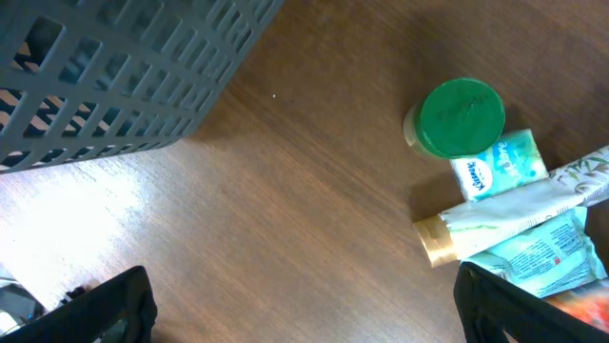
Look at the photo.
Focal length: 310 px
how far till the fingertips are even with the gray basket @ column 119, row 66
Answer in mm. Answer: Looks like 125 mm.
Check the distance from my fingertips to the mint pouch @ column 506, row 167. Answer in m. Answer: I estimate 0.28 m.
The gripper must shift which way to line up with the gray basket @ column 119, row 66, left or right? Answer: Left!
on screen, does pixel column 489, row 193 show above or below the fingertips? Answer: In the frame, pixel column 489, row 193 is above the fingertips.
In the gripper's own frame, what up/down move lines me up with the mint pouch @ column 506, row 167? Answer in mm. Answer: The TCP, moving up or down in the end effector's frame to center on the mint pouch @ column 506, row 167, needs to go 54 mm down.
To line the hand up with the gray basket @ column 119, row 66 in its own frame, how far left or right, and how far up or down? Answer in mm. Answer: It's 114 mm to the left and 48 mm up.
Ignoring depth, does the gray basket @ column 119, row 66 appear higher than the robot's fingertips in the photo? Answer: Yes.
